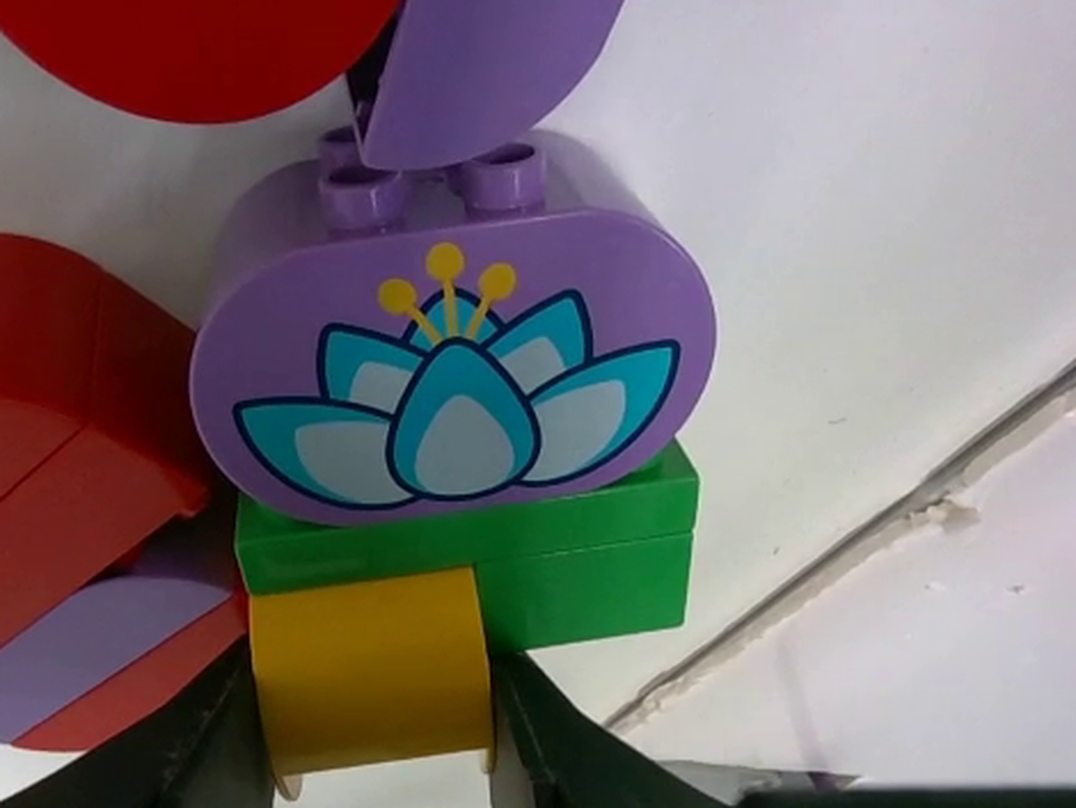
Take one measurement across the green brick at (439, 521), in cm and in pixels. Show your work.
Actual size ≈ 6.4 cm
Endpoints: (236, 548), (697, 489)
Size in pixels = sqrt((697 - 236)^2 + (548 - 489)^2) = 465 px
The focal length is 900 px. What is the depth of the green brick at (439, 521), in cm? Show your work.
Distance = focal length * actual size / size in pixels = 900 * 6.4 / 465 = 12.4 cm
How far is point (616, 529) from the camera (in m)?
0.126
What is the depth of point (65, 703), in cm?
15.9
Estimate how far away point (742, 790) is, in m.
0.314
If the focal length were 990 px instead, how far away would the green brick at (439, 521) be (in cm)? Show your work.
Distance = focal length * actual size / size in pixels = 990 * 6.4 / 465 = 13.6 cm
